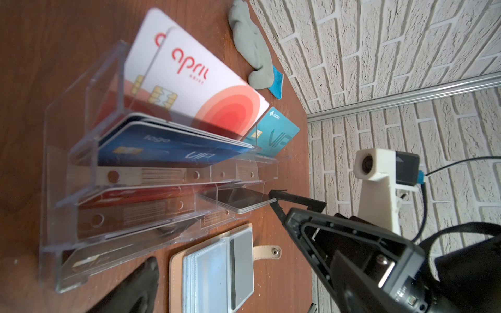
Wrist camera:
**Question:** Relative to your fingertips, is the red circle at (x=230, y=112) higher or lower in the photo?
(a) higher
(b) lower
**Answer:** a

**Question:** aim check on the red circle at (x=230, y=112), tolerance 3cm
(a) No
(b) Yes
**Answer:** a

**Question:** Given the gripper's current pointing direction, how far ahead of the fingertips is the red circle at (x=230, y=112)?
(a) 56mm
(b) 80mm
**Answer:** a

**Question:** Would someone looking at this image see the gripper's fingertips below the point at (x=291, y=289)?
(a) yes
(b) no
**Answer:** b

